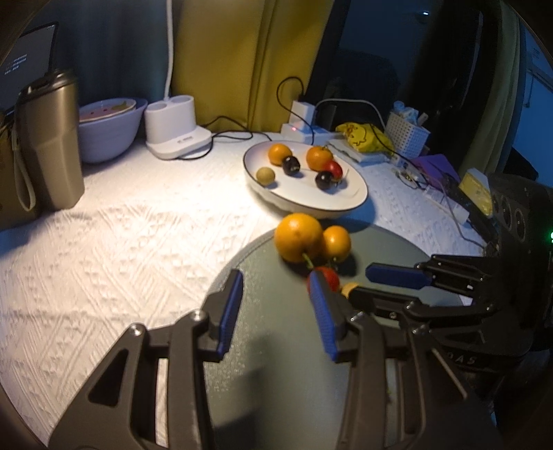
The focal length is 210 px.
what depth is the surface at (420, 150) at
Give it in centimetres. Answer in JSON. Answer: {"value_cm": 47.0}
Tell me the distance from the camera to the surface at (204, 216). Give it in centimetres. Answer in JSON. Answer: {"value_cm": 21.6}
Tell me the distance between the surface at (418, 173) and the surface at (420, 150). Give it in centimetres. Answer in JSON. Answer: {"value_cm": 14.6}
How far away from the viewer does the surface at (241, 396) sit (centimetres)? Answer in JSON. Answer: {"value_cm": 10.3}
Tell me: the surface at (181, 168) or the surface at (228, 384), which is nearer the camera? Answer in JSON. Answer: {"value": "surface at (228, 384)"}
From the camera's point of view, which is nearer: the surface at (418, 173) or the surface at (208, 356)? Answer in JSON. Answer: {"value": "surface at (208, 356)"}
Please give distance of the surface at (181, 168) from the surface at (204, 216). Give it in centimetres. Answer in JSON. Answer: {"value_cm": 10.9}
